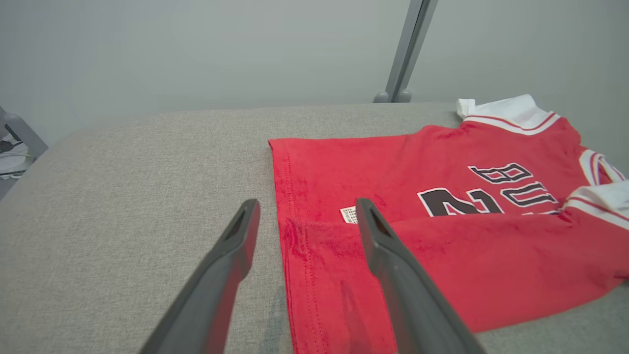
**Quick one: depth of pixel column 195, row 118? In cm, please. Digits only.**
36.1

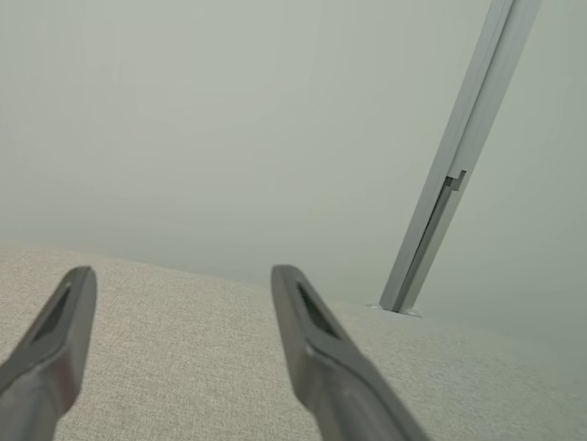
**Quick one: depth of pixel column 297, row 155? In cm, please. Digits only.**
72.5

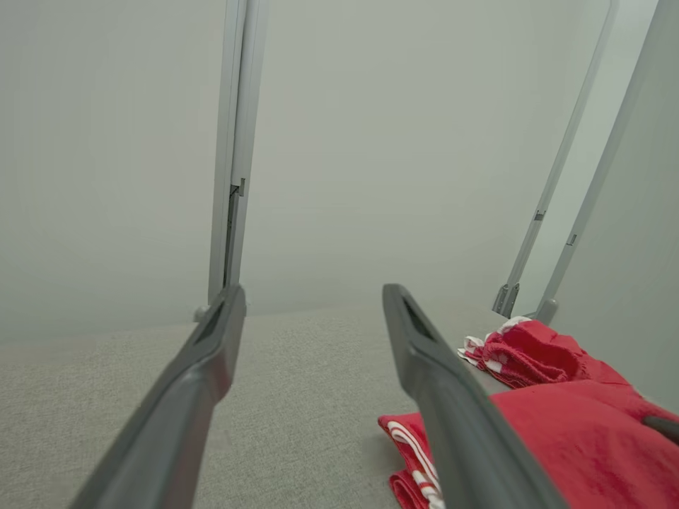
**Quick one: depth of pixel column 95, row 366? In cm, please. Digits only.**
30.3

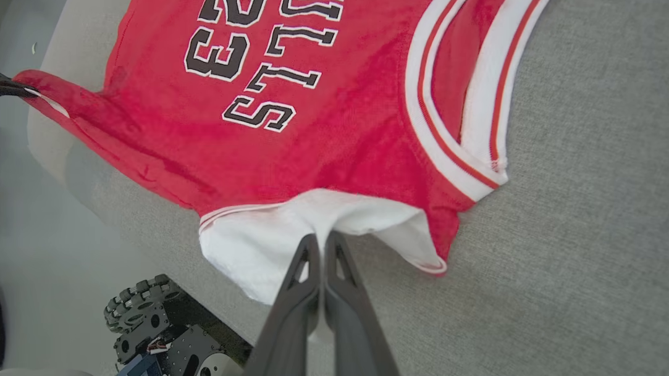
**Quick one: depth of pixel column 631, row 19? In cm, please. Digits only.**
15.6

